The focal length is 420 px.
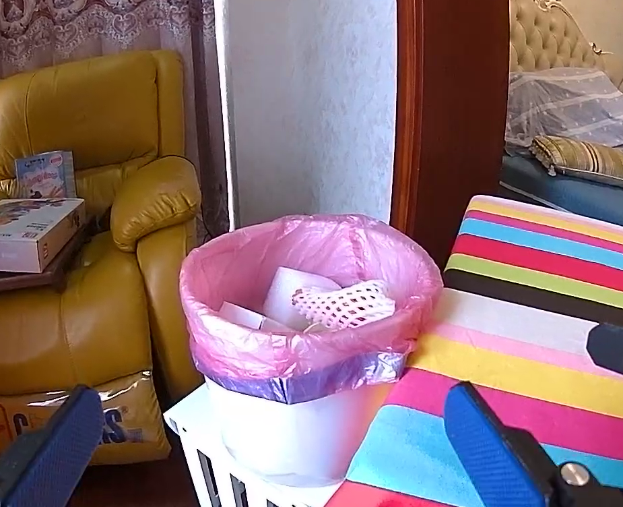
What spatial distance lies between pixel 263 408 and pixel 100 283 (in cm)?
65.8

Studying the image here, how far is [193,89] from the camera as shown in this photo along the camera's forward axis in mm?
1556

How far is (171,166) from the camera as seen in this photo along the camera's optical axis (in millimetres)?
1098

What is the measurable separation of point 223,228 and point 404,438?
1656mm

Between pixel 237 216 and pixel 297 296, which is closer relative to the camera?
pixel 297 296

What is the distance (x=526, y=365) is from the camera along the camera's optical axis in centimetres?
30.5

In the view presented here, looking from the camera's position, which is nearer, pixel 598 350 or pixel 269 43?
pixel 598 350

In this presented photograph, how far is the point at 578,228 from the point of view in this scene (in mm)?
569

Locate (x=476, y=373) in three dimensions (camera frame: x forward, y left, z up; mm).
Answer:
(299, -131, -92)

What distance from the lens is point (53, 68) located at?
1200mm

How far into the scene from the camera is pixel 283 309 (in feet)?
1.519

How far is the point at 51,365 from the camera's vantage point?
2.501ft

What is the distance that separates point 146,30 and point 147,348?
1310 mm

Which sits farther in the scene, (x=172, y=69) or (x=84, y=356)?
(x=172, y=69)

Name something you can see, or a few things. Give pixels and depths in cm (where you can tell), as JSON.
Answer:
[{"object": "pink foam net", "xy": [341, 304]}, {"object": "yellow armchair", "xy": [60, 261], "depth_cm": 81.9}, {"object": "pink liner", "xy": [308, 327]}, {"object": "table", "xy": [409, 456], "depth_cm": 23.3}]

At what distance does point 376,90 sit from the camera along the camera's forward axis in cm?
93.2

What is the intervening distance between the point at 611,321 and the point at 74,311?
93.9 centimetres

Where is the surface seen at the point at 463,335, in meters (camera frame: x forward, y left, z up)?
(0.344, -0.134, -0.070)
